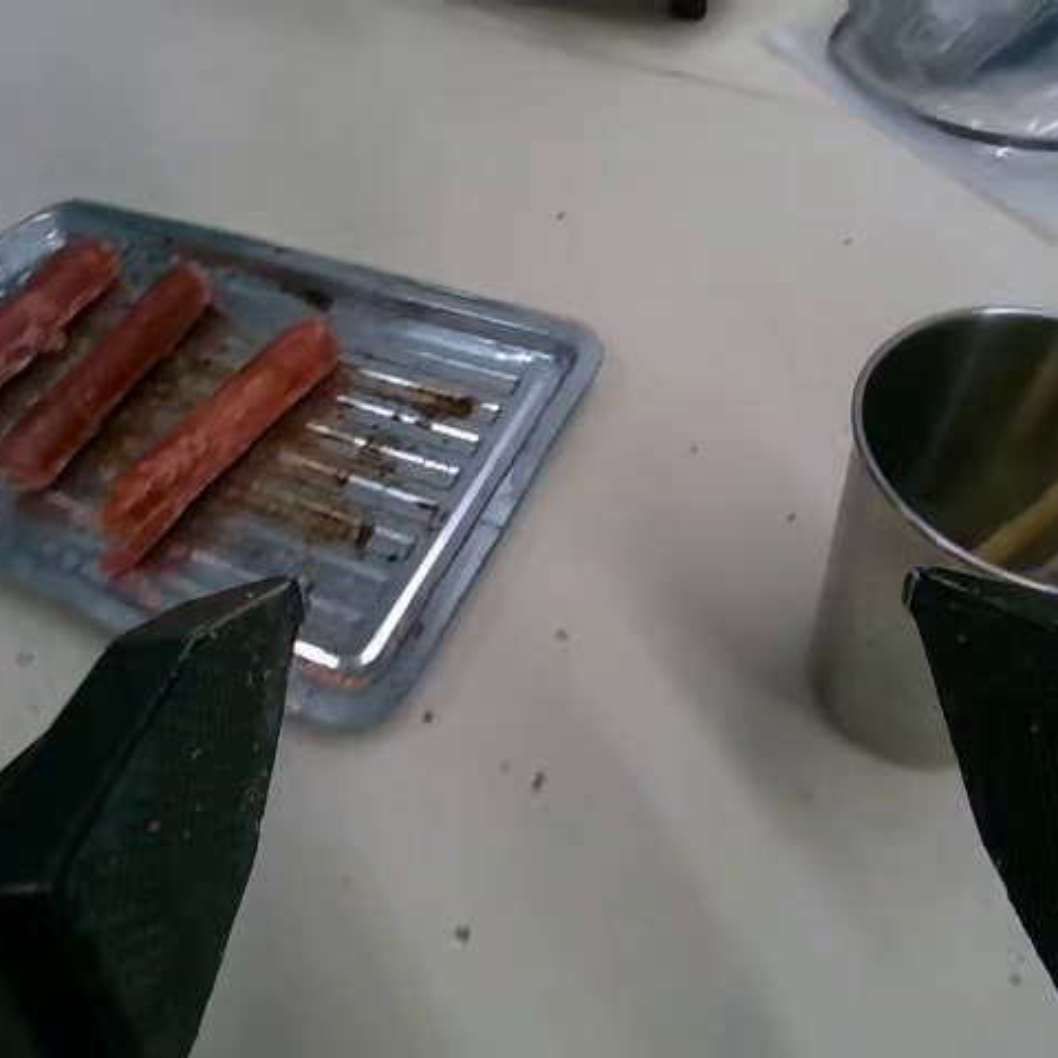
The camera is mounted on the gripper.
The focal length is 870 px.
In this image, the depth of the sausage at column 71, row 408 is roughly 25cm.
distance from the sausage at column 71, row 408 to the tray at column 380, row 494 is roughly 9cm
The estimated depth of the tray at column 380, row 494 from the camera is 24cm.
